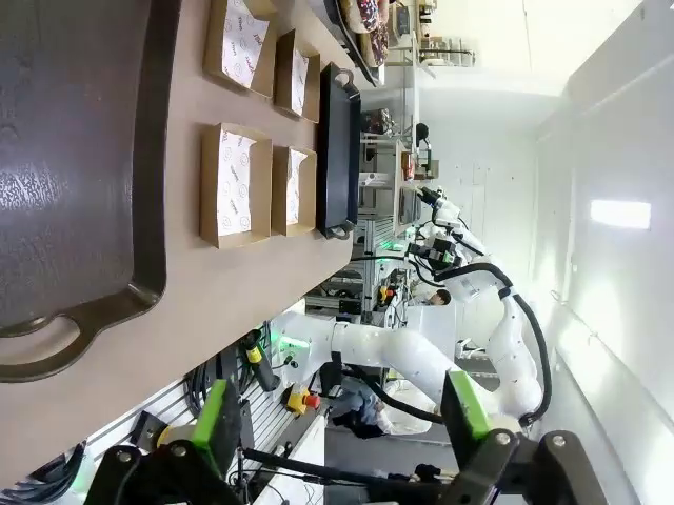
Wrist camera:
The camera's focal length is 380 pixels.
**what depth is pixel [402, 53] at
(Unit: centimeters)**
351.9 centimeters

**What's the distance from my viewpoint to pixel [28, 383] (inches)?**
8.1 inches

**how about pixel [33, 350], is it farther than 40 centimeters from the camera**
no

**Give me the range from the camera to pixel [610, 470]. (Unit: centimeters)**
208.1 centimeters

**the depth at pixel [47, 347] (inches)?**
8.9 inches

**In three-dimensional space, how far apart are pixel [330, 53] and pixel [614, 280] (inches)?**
120.2 inches

